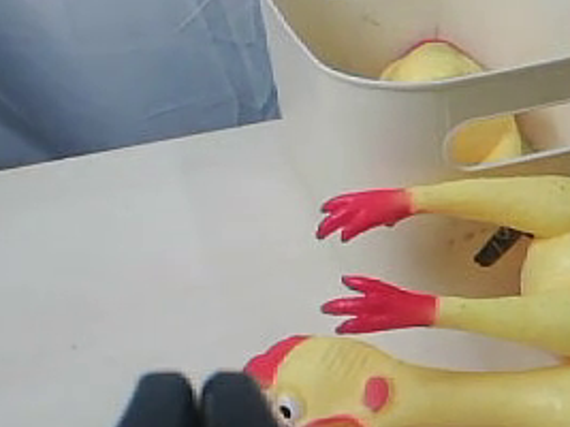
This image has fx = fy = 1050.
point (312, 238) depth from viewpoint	0.64 metres
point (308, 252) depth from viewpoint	0.63 metres
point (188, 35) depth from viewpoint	0.89 metres
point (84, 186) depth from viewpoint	0.71 metres
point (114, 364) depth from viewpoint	0.56 metres
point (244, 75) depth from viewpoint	0.91 metres
